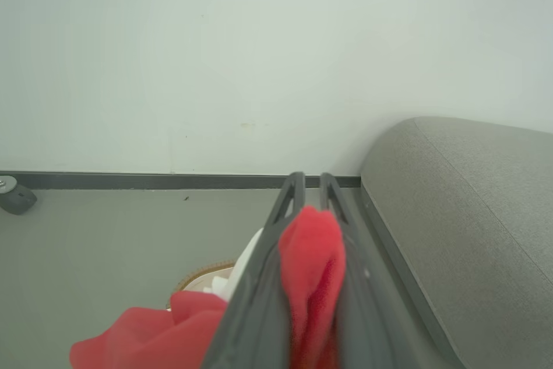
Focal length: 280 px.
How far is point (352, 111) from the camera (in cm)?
69.6
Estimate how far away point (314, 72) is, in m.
0.595
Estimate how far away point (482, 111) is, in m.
0.829
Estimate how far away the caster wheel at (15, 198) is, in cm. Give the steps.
Real size ≈ 6.0 cm
Opposite edges: (4, 210), (26, 188)
Apparent size = √((26 - 4)² + (210 - 188)²) = 31 px
Distance = focal length · real size / apparent size = 280 · 6.0 / 31 = 54.2 cm
